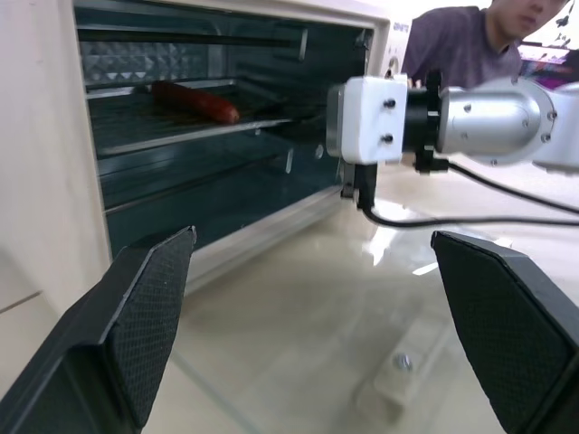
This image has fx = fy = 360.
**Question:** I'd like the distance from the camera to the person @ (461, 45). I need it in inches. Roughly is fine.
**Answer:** 36 in

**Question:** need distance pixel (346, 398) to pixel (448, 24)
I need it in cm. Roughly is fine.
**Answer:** 100 cm

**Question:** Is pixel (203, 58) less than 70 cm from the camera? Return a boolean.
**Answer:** true

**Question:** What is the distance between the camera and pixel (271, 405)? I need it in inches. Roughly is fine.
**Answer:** 7 in

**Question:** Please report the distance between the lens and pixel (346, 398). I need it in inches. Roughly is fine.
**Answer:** 8 in

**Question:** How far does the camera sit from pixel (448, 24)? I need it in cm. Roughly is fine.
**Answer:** 90 cm

